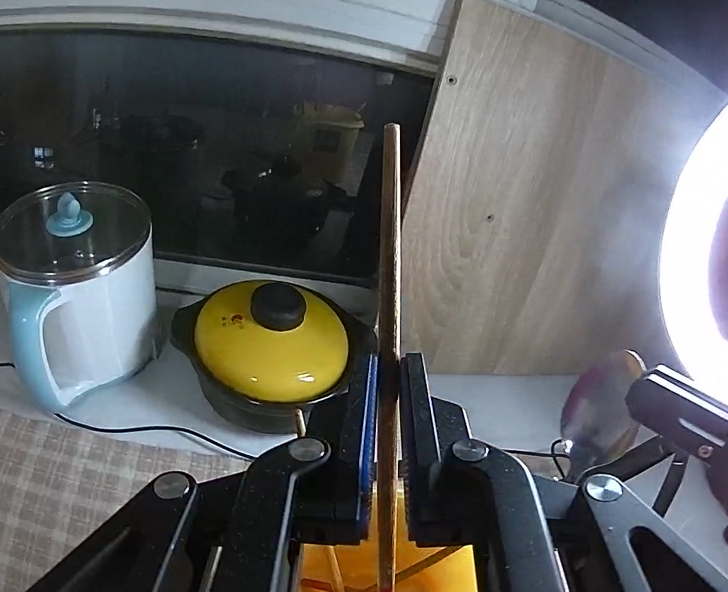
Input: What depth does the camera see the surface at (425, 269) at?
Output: 44.0 cm.
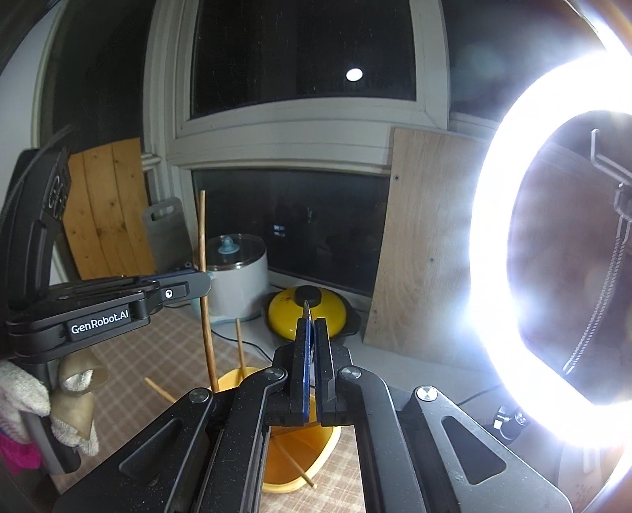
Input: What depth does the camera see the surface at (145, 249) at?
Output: 59.1 cm.
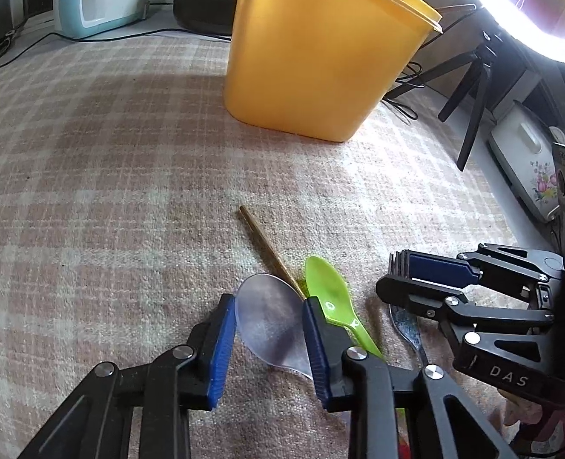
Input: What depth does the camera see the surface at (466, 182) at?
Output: 28.7 cm.
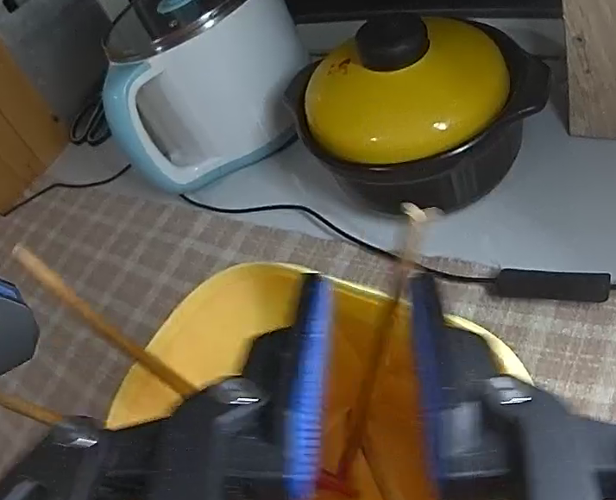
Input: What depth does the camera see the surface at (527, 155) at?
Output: 36.9 cm.
